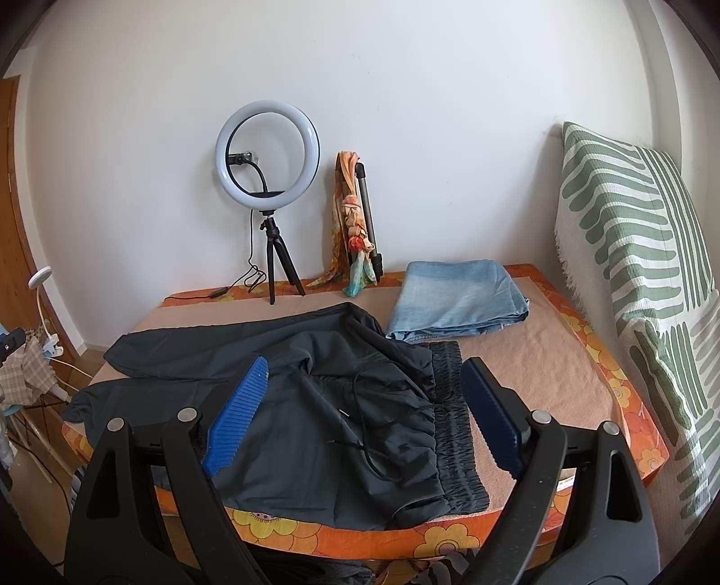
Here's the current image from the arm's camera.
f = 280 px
foreground pick, pixel (249, 477) vs pixel (394, 289) = Pixel (249, 477).
pixel (563, 209) depth (from camera) = 0.55m.
range to pixel (240, 339) = 0.55m.
camera-to-pixel (449, 111) distance = 0.55m.
depth at pixel (447, 82) = 0.51m.
distance camera to pixel (453, 171) = 0.62m.
estimated 3D distance, pixel (394, 289) to pixel (249, 477) = 0.51m.
